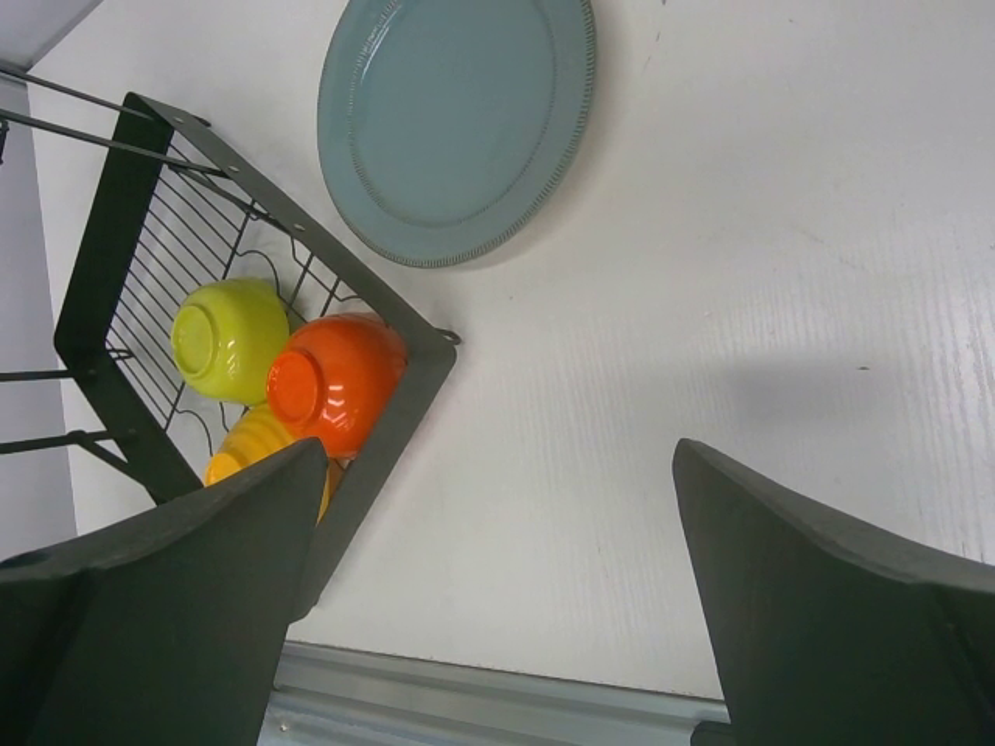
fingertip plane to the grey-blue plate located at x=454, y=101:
31.6cm.
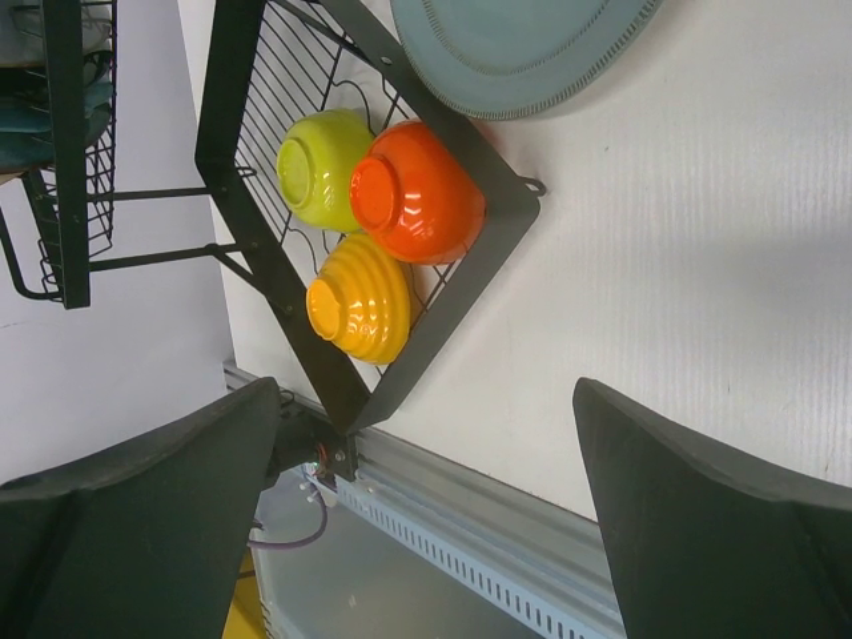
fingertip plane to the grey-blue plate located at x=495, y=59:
25.4cm.
